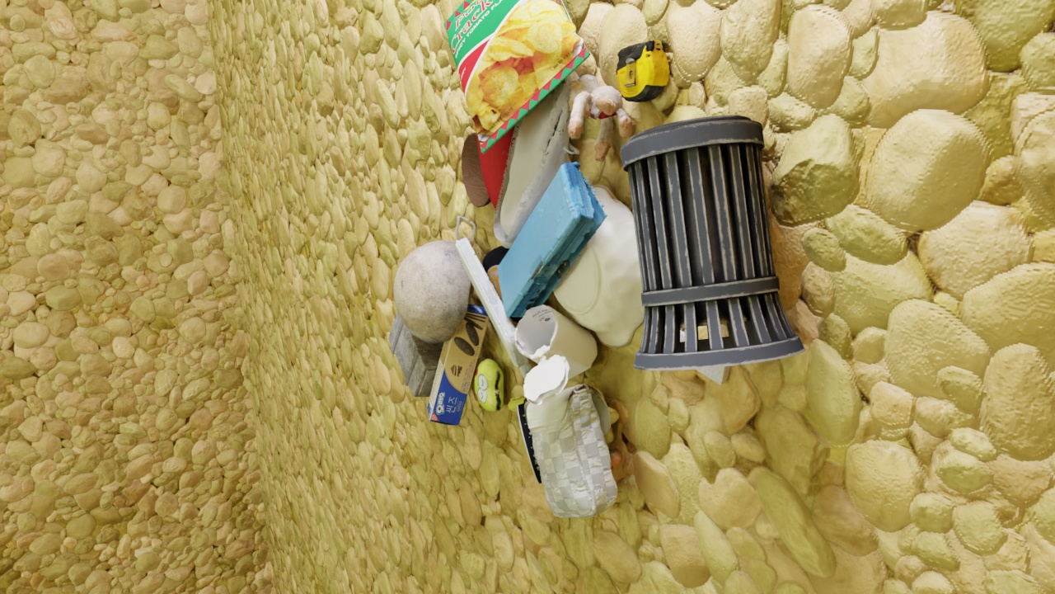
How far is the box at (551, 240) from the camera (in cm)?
98.5
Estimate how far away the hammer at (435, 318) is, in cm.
135.3
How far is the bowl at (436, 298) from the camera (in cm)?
126.7
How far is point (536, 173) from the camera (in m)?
0.989
